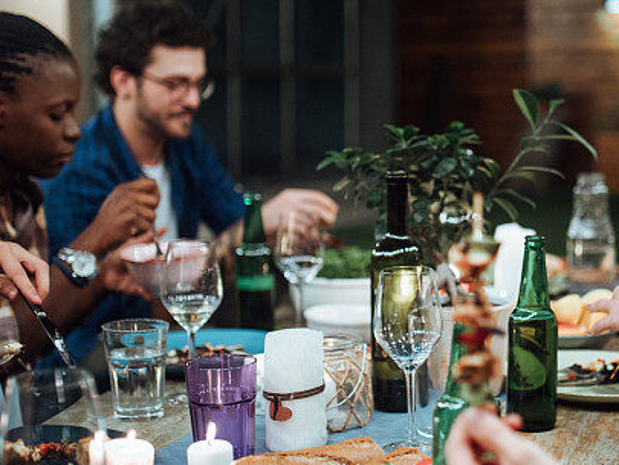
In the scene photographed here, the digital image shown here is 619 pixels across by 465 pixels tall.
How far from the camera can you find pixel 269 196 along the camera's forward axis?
29.5 feet

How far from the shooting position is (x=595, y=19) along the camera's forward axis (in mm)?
10536

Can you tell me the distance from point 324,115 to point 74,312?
8.09 metres

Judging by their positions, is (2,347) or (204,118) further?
(204,118)

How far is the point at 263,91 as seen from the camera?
9441 millimetres

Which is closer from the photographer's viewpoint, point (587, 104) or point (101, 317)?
point (101, 317)

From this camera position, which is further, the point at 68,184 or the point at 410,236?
the point at 68,184

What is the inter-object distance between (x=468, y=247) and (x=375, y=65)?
1038cm

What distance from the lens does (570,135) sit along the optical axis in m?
2.17

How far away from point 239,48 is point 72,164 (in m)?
5.83

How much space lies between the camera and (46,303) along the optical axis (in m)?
2.44

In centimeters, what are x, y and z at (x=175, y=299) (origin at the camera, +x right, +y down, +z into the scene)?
(-23, 12, 182)

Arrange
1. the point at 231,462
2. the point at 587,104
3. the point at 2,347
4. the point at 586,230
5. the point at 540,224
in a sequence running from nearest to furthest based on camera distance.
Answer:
the point at 231,462
the point at 2,347
the point at 586,230
the point at 540,224
the point at 587,104

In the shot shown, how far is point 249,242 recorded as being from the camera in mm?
2523

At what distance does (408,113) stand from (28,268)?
9.96m

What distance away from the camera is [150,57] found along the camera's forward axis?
3486mm

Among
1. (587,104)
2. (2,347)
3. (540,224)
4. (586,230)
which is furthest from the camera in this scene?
(587,104)

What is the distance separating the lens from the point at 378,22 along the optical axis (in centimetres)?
1115

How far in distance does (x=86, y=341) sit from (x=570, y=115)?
8.63 m

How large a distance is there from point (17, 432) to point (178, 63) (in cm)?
263

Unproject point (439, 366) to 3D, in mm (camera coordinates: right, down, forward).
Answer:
(227, 234, 1773)

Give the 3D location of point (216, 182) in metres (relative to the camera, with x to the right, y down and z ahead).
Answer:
(-0.32, -0.17, 3.60)

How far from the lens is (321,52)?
10290 millimetres
